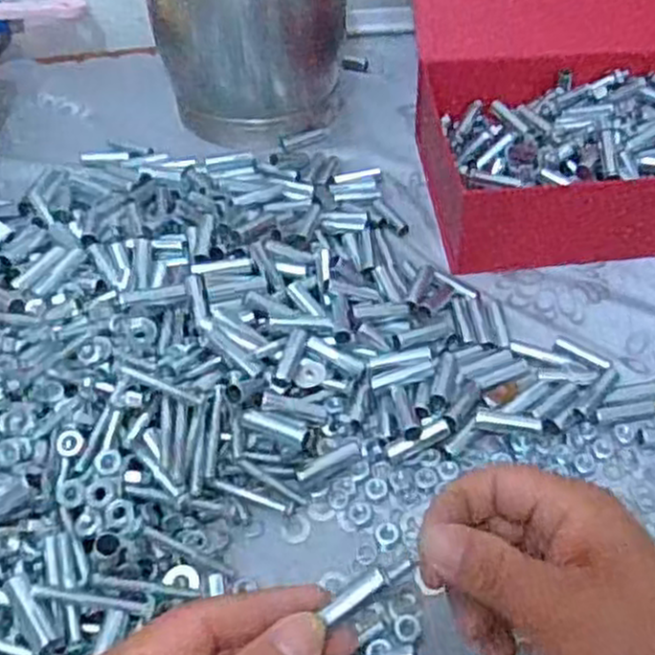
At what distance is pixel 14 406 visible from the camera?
43.9cm

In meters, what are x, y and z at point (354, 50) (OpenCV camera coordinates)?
(0.028, -0.283, 0.759)

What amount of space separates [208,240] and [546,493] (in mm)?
311

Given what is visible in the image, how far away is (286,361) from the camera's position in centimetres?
47.2

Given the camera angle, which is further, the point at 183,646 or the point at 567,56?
the point at 567,56

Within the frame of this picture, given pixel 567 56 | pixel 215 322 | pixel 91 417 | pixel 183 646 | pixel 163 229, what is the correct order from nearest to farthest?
pixel 183 646, pixel 91 417, pixel 215 322, pixel 163 229, pixel 567 56

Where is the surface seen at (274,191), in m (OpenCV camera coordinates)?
(-0.041, -0.108, 0.604)

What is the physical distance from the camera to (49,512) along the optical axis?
40.6 centimetres

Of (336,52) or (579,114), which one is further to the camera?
(336,52)

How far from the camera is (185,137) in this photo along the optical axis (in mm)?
678

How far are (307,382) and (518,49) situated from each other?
36.0 cm

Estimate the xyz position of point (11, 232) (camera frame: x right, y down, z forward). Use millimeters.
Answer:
(-221, -69, 568)

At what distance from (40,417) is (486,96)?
0.429m

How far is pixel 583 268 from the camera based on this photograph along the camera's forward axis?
55.2 centimetres

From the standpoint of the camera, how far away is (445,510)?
319 millimetres

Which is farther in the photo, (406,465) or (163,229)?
(163,229)

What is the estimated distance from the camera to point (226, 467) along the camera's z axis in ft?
1.419

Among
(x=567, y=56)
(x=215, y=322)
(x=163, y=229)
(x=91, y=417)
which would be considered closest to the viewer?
(x=91, y=417)

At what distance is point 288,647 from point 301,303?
0.247 metres

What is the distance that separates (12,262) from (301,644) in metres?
0.344

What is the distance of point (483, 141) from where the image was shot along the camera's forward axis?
0.608 m

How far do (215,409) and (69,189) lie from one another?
10.28 inches

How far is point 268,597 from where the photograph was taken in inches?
12.39
